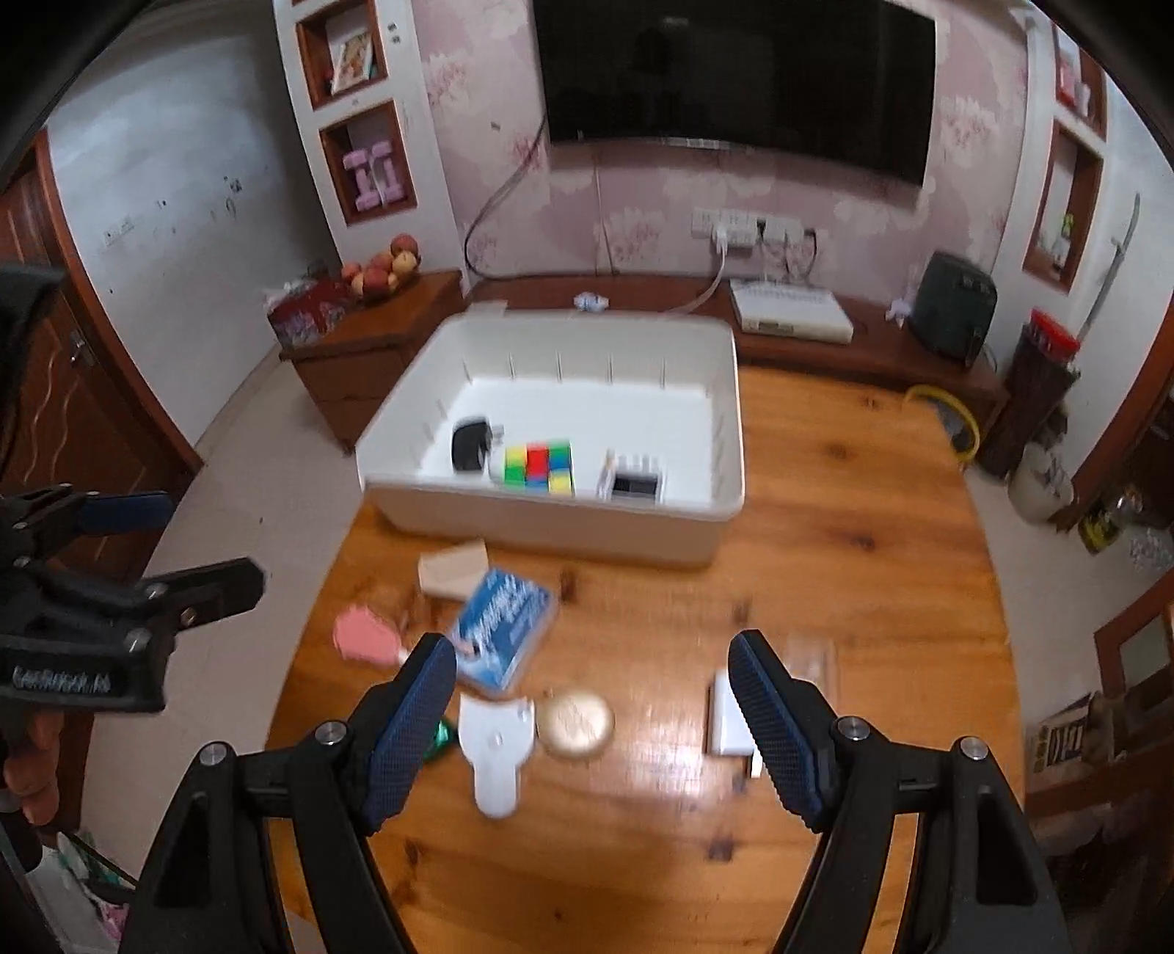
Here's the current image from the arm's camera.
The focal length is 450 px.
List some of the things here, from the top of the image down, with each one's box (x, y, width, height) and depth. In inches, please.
- pink dumbbell: [371, 140, 35, 65]; 39.0 in
- pink dumbbell: [343, 150, 39, 62]; 34.8 in
- white box: [356, 311, 389, 255]; 18.4 in
- colorful puzzle cube: [503, 442, 71, 54]; 13.5 in
- blue book: [448, 568, 109, 128]; 11.7 in
- pink brush: [333, 605, 75, 61]; 12.2 in

